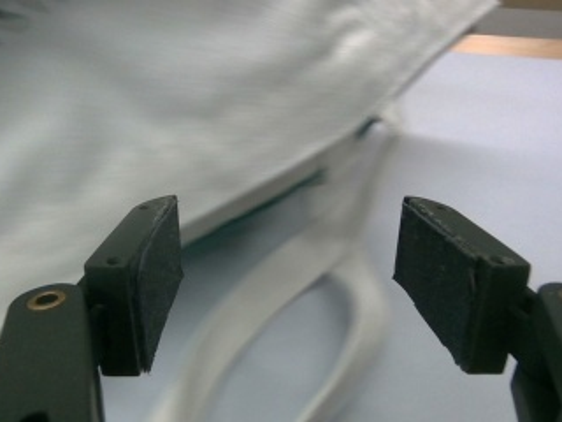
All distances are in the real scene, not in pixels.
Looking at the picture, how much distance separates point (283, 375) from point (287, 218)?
88 mm

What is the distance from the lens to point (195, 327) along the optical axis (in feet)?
0.587

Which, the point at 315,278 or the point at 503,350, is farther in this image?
the point at 315,278

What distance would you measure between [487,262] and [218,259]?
0.502ft

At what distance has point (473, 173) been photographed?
0.240 metres

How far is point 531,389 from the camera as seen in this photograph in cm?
6.6

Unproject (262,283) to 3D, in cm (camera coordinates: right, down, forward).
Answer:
(-0.9, 3.6, 19.0)

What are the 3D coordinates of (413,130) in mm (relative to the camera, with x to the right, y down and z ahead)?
(93, -56, 272)

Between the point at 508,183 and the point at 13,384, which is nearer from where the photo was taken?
the point at 13,384

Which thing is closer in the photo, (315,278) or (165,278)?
(165,278)

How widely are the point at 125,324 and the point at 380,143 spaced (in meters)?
0.229

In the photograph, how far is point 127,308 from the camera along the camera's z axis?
68 millimetres

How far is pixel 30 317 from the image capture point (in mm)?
60

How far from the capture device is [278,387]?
0.518ft

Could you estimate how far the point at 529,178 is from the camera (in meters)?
0.234

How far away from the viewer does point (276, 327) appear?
17.6cm

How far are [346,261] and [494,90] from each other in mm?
202
